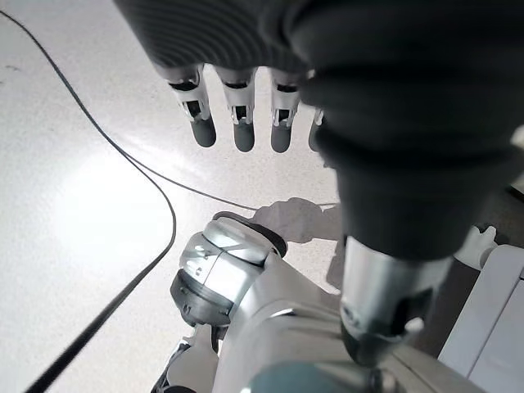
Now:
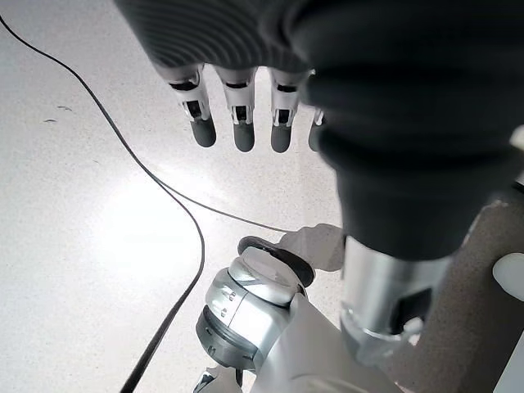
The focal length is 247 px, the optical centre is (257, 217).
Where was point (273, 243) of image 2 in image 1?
[247, 218]
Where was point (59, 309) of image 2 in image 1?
[17, 289]
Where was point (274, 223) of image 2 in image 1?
[248, 198]
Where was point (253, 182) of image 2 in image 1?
[226, 155]
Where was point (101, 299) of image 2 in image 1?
[64, 278]
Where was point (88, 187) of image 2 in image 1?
[44, 157]
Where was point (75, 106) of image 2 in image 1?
[26, 65]
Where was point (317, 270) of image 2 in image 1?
[289, 243]
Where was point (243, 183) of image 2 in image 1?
[216, 157]
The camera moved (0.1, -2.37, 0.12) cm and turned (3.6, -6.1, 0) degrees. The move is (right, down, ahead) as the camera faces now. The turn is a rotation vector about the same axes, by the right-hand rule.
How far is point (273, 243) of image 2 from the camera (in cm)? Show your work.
Match in image 1: (247, 218)
Lens distortion: small
With the camera's turn undone = (247, 218) rotated by (-3.6, 6.1, 0) degrees = (273, 234)
Disparity in y = 234 - 243 = -9 px, too small to triangulate
Estimated depth ≈ 61.8 cm
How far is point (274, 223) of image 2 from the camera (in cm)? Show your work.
Match in image 1: (248, 198)
Lens distortion: small
With the camera's turn undone = (248, 198) rotated by (-3.6, 6.1, 0) degrees = (274, 214)
Disparity in y = 214 - 223 = -9 px, too small to triangulate
Estimated depth ≈ 62.0 cm
